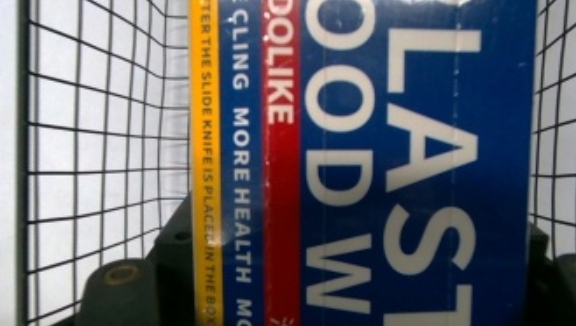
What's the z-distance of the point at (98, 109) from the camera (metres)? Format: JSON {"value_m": 0.186}
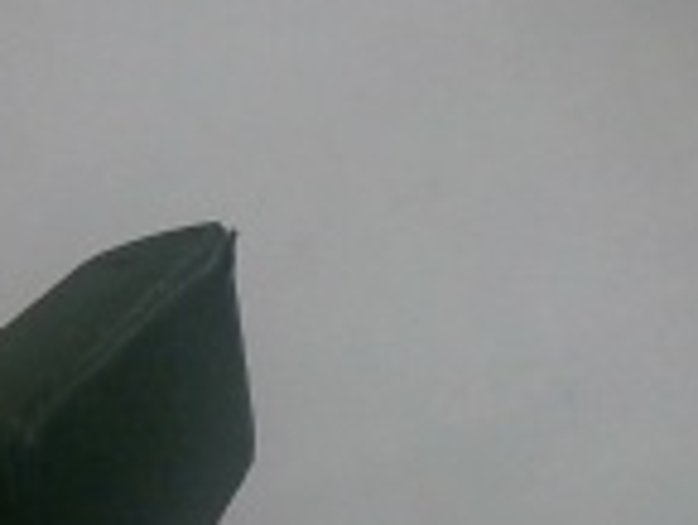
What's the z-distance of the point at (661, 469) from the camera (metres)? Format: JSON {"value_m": 0.159}
